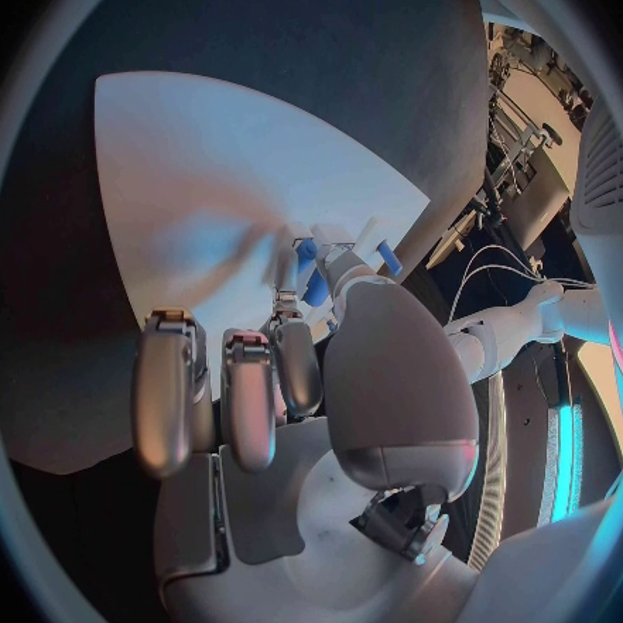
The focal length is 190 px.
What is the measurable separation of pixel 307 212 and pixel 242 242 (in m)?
0.051

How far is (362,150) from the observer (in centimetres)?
11.8

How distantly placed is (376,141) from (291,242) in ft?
0.302

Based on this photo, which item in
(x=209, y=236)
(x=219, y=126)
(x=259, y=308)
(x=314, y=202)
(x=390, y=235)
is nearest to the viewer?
(x=219, y=126)

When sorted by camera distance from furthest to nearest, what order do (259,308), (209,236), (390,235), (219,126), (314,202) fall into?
(390,235) → (259,308) → (314,202) → (209,236) → (219,126)

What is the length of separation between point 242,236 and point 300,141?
59mm

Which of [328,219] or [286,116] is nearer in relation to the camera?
[286,116]

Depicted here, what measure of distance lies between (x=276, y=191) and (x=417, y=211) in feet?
0.858

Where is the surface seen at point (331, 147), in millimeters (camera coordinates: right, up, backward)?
(12, 84, -103)

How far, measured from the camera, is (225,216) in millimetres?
97

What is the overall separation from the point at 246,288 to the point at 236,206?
69 mm

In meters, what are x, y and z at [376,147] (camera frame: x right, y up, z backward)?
(0.051, 0.103, -0.123)

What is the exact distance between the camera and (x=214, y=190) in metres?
0.082

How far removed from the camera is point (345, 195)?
145 mm

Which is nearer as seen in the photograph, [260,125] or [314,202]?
[260,125]

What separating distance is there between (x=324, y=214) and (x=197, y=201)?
98 millimetres

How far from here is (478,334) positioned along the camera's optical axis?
28.3cm

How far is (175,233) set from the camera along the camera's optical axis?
83 millimetres

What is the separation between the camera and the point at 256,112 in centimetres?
6.6

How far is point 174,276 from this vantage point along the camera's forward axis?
0.100 meters

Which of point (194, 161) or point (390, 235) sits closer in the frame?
point (194, 161)

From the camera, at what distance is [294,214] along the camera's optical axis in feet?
0.425

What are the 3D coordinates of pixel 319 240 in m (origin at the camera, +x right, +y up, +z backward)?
(0.007, 0.045, -0.147)
